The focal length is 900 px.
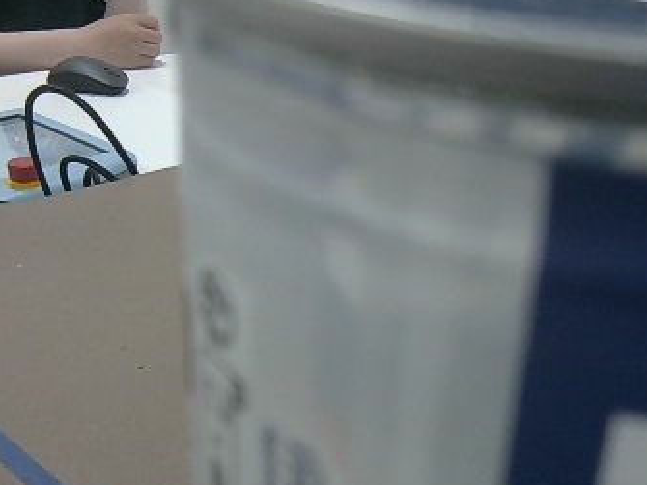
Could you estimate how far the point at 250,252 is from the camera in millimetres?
100

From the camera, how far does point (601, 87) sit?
97mm

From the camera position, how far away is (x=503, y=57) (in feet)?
0.320

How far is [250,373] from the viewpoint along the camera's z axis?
4.04 inches

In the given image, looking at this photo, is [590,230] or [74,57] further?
[74,57]

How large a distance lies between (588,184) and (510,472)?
36 millimetres

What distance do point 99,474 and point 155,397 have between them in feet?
0.179

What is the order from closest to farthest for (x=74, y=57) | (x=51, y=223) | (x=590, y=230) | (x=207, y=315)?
(x=590, y=230), (x=207, y=315), (x=51, y=223), (x=74, y=57)

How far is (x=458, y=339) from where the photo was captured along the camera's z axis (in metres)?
0.101

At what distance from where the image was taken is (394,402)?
0.115m

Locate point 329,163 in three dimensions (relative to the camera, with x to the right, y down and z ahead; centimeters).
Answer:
(0.1, -0.8, 9.4)

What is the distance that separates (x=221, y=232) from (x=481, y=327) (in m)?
0.032

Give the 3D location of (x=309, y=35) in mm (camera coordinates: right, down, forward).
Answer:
(-1, -21, 93)

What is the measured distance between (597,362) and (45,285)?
42.2 centimetres

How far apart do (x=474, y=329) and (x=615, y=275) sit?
1.6 cm

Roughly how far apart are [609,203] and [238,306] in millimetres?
42

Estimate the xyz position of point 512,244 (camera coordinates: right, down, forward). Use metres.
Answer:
(0.020, 0.000, 0.096)

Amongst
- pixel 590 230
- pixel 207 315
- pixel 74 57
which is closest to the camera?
pixel 590 230

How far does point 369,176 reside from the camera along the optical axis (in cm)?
9.6

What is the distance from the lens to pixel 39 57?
1.304 meters

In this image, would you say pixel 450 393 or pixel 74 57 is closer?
pixel 450 393

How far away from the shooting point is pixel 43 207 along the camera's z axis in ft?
1.885
